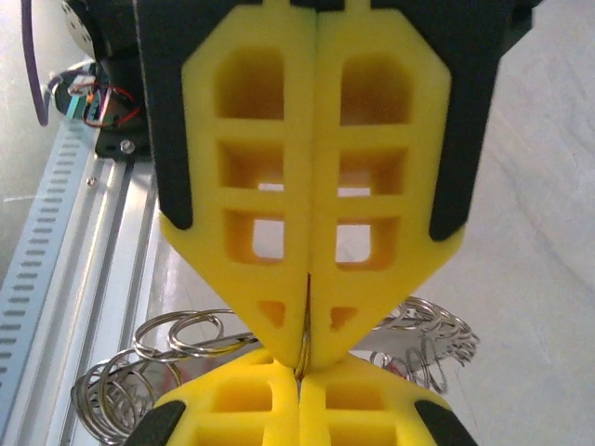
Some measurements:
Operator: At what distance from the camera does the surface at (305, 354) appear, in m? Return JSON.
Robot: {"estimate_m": 0.071}
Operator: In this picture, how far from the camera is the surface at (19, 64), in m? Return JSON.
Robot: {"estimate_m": 0.432}
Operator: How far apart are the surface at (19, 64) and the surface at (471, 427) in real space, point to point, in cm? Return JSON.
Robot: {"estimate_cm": 59.8}
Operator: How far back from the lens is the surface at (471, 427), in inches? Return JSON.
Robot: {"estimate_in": 10.8}
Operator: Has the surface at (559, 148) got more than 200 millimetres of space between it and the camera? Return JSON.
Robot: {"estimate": true}
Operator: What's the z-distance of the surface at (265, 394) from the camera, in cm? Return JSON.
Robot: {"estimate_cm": 7.1}
